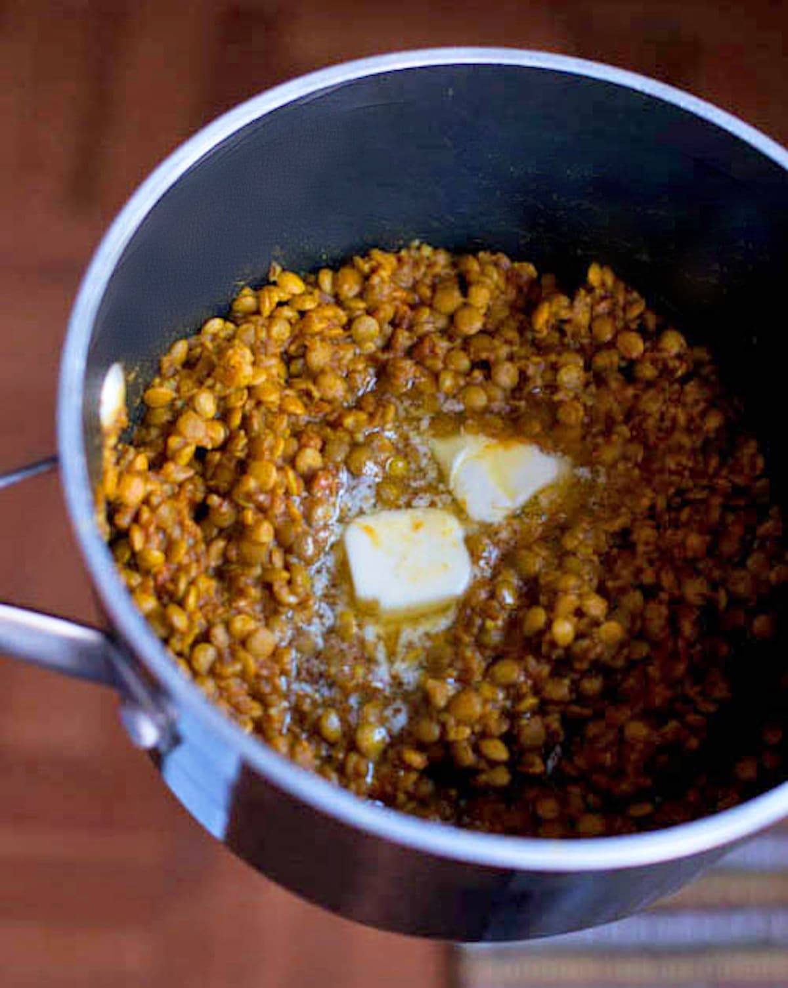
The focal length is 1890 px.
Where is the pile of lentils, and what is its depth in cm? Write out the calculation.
Pixel: (546, 595)
Endpoints: (146, 392), (778, 704)
Apparent size = sqrt((778 - 146)**2 + (704 - 392)**2) = 705 px
Physical size ~ 15.4 cm
Distance = focal length * physical size / apparent size = 1890 * 15.4 / 705 = 41.3 cm
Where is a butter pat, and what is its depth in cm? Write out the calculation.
Pixel: (494, 473)
Endpoints: (440, 467), (557, 479)
Apparent size = sqrt((557 - 440)**2 + (479 - 467)**2) = 118 px
Physical size ~ 2.6 cm
Distance = focal length * physical size / apparent size = 1890 * 2.6 / 118 = 41.6 cm
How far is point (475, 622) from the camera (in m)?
0.412
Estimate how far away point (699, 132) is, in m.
0.393
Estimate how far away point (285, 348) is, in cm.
42.7
